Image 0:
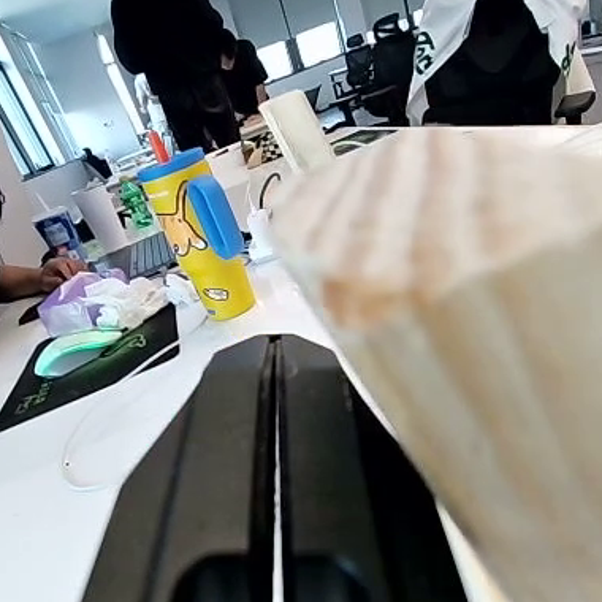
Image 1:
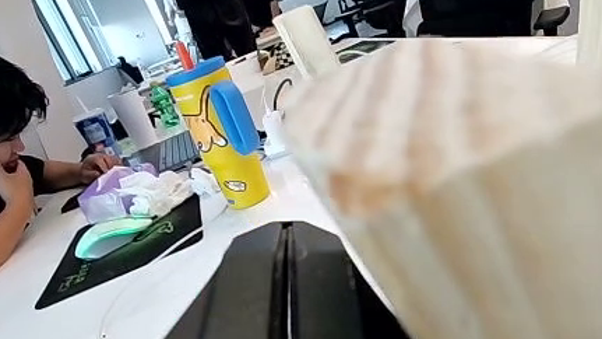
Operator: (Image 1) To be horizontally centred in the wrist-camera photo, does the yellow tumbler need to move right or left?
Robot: right
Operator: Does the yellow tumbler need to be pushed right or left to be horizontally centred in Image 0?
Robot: right
